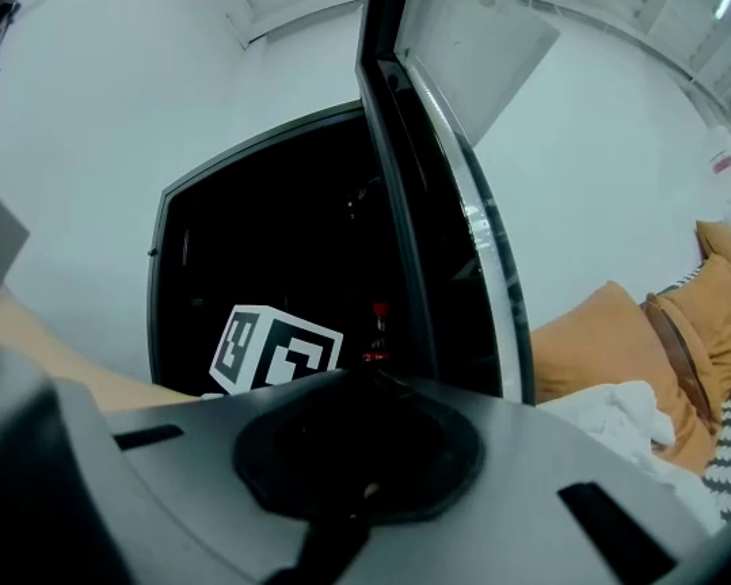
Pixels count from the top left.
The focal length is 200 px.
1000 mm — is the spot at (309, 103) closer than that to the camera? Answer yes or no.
yes
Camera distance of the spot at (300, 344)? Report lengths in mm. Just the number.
138
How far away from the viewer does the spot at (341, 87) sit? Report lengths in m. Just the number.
0.576
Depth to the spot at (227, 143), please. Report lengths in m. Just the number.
0.614
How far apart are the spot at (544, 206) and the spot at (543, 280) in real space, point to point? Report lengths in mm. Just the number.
211
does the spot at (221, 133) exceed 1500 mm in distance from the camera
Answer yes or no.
no
